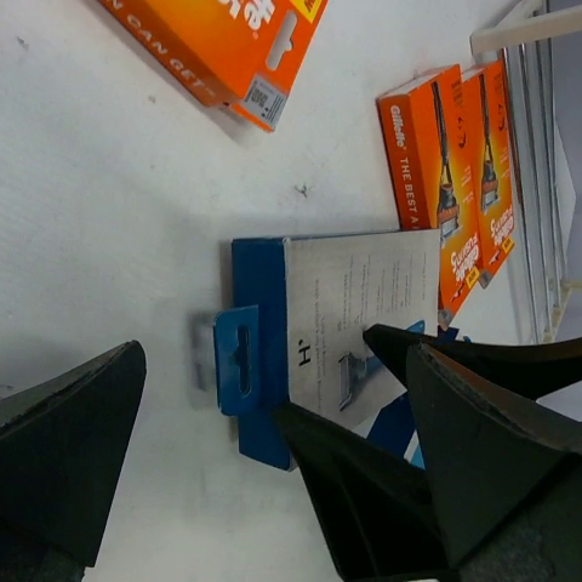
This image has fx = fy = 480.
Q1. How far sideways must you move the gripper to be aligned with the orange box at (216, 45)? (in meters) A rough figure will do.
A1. left: 0.03 meters

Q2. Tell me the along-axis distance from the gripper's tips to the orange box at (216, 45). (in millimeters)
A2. 122 millimeters

